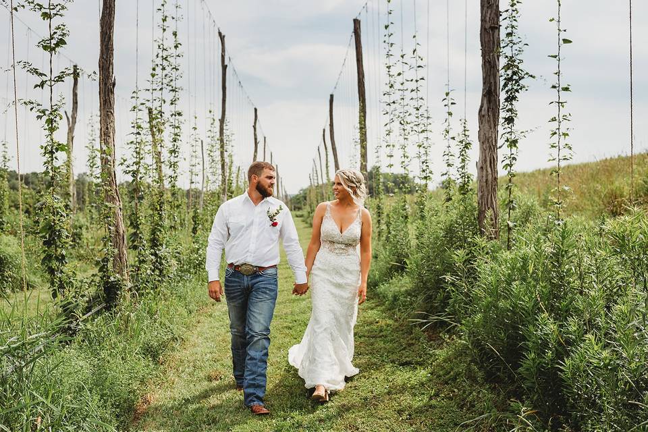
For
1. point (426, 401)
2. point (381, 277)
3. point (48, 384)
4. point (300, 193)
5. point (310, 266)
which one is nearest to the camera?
point (48, 384)

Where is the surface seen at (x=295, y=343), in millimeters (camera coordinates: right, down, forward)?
(-342, 1553, 6027)

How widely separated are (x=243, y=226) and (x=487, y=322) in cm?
222

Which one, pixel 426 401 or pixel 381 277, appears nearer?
pixel 426 401

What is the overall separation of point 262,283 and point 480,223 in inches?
105

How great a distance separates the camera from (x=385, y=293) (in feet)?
24.8

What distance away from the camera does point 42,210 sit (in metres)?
5.04

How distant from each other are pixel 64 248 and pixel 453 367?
161 inches

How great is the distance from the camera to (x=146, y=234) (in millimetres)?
7445

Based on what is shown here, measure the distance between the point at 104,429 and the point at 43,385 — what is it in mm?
574

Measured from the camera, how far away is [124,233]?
6.15m

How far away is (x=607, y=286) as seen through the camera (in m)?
3.23

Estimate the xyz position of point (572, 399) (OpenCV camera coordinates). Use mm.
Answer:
(1473, 1089, 2926)

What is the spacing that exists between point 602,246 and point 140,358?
4.22 m

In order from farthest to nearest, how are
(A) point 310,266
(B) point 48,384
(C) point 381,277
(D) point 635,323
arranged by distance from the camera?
1. (C) point 381,277
2. (A) point 310,266
3. (B) point 48,384
4. (D) point 635,323

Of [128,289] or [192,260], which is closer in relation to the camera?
[128,289]

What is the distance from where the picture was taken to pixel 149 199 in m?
8.34

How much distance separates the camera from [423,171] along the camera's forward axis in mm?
10484

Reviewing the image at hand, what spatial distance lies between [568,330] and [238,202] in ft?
9.38

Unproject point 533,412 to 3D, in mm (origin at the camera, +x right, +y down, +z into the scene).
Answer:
(1337, 1251, 3150)

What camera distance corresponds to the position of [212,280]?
441 centimetres

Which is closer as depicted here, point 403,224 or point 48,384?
point 48,384

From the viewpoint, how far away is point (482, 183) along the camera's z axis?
558 centimetres
